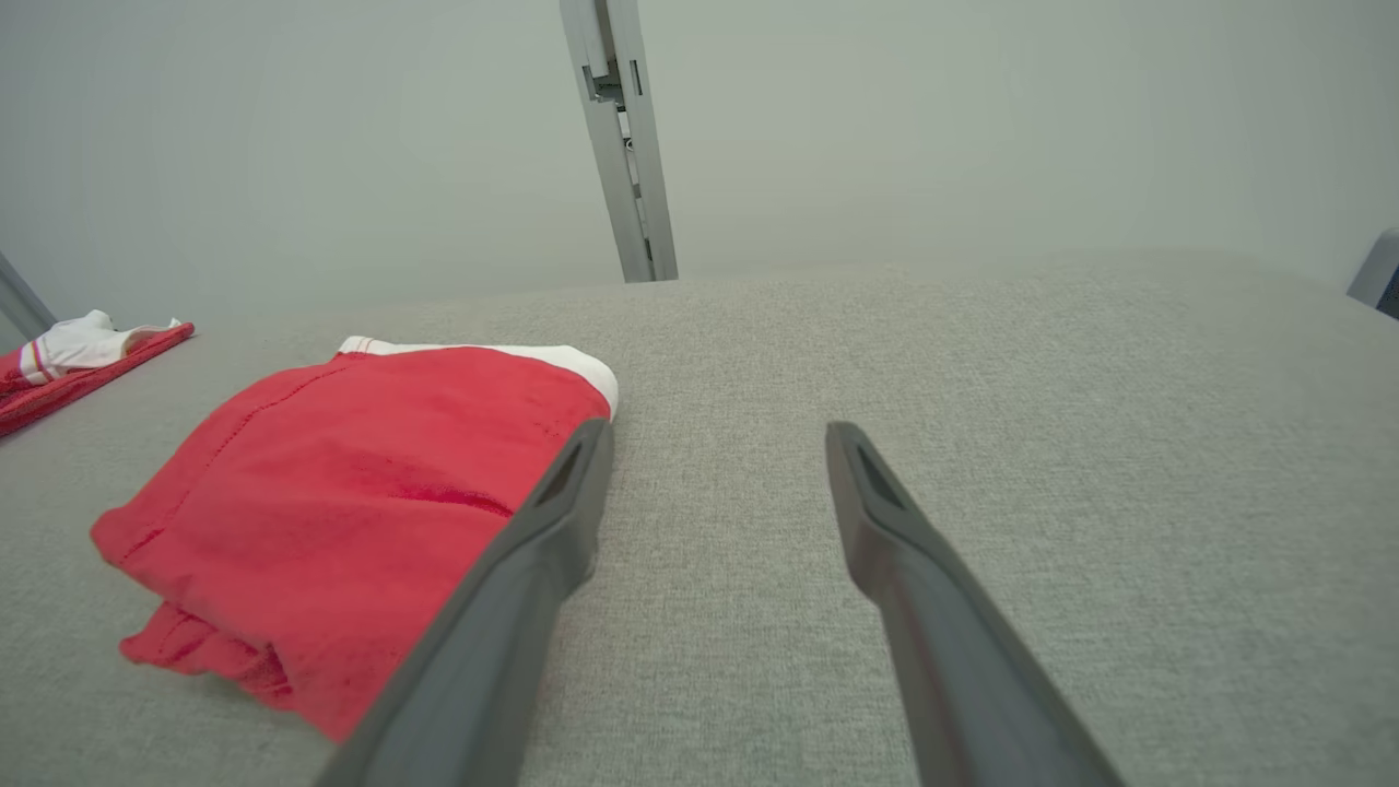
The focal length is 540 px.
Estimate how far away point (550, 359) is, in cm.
25.4
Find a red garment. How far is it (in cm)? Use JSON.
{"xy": [303, 533], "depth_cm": 15.8}
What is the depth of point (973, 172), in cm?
64.1
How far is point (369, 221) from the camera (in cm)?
71.7
